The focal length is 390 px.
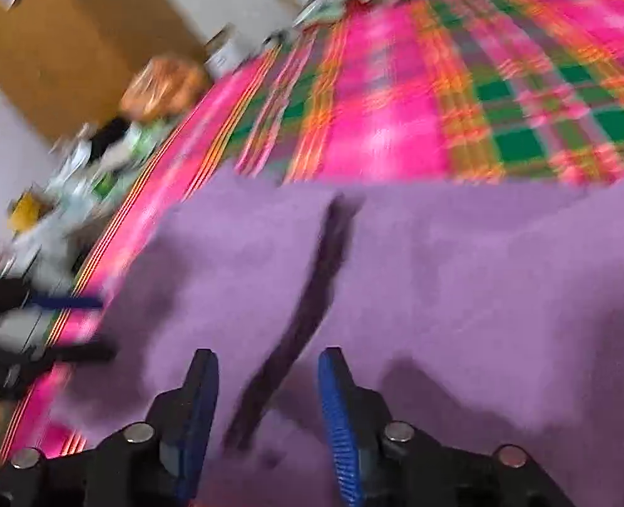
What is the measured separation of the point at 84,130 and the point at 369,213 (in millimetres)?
1340

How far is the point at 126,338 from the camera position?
9.05 inches

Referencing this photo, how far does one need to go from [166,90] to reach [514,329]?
1.224 m

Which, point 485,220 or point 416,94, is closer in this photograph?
point 485,220

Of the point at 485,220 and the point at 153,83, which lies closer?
the point at 485,220

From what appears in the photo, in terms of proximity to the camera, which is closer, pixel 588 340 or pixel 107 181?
pixel 588 340

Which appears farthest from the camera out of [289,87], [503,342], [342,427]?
[289,87]

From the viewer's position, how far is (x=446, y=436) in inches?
4.62

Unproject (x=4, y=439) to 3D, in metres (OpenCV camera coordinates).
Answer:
(-0.294, 0.184, 0.251)

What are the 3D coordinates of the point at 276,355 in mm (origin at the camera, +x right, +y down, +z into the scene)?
(-15, 45, 165)

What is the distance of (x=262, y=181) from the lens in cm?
29.0

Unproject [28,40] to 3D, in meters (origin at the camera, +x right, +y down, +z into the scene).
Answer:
(-1.157, -0.918, 1.093)

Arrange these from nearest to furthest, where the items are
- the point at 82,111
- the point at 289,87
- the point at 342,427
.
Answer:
the point at 342,427 → the point at 289,87 → the point at 82,111

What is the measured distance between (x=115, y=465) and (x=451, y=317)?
5.09 inches

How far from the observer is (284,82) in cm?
45.5

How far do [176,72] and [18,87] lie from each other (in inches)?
38.91

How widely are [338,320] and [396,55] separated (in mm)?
311

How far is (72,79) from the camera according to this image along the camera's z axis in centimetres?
125.7

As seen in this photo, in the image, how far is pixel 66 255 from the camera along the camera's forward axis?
1450 millimetres

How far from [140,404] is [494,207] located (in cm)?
21.2

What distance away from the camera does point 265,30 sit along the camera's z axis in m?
1.557

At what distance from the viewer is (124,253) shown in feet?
1.178

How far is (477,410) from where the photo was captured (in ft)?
0.388
